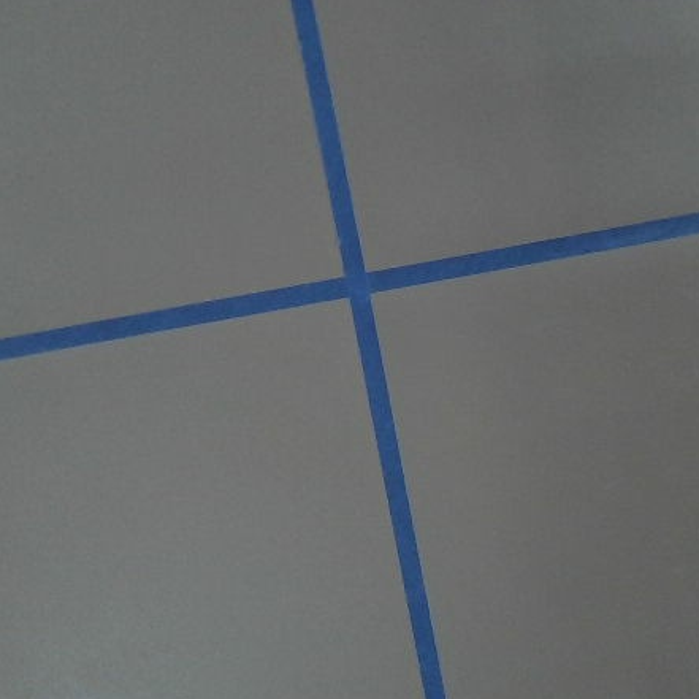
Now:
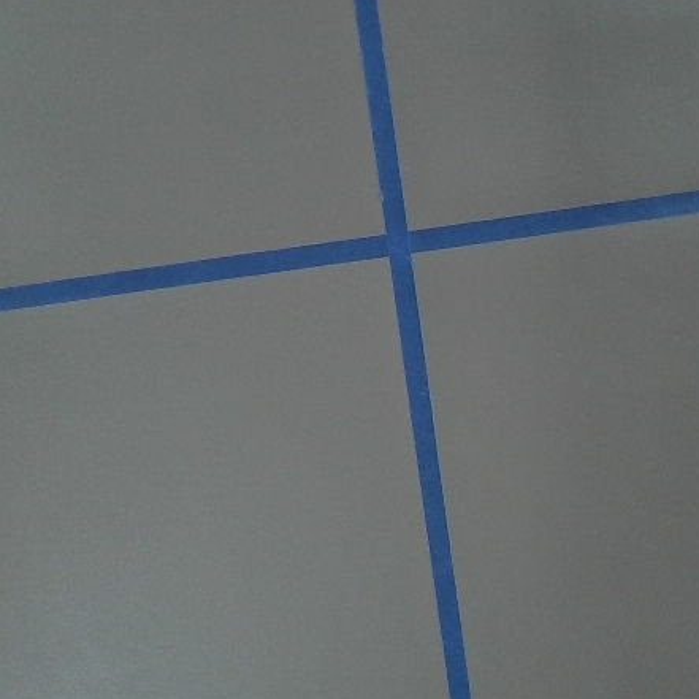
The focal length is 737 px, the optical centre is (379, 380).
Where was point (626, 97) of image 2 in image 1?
[567, 138]
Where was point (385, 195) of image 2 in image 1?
[343, 240]
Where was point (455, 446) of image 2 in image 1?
[421, 475]
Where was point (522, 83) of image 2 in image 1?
[467, 129]
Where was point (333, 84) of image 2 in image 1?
[289, 138]
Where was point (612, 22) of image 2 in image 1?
[550, 68]
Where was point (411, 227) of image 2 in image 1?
[368, 269]
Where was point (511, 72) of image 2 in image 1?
[456, 119]
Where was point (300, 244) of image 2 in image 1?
[263, 290]
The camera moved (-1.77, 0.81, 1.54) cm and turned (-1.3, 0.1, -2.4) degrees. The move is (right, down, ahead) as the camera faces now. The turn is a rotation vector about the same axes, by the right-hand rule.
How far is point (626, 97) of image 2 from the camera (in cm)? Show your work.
In image 1: (567, 138)
Lens distortion: small
Corrected for the turn = (567, 138) rotated by (1.3, -0.1, 2.4) degrees = (577, 128)
Disparity in x = 577 - 626 = -49 px
Pixels from centre = 577 - 379 = 198 px
Depth = (focal length * move right - pixels from centre * move ahead) / disparity = (737 * (-1.77) - 198 * 1.54) / (-49) = (-1304.49 - 304.92) / (-49) = -1609.41 / (-49) = 32.8 cm
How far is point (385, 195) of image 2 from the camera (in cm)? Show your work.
In image 1: (343, 240)
Lens distortion: small
Corrected for the turn = (343, 240) rotated by (1.3, -0.1, 2.4) degrees = (348, 221)
Disparity in x = 348 - 385 = -37 px
Pixels from centre = 348 - 379 = -31 px
Depth = (focal length * move right - pixels from centre * move ahead) / disparity = (737 * (-1.77) - (-31) * 1.54) / (-37) = (-1304.49 - (-47.74)) / (-37) = -1256.75 / (-37) = 34.0 cm
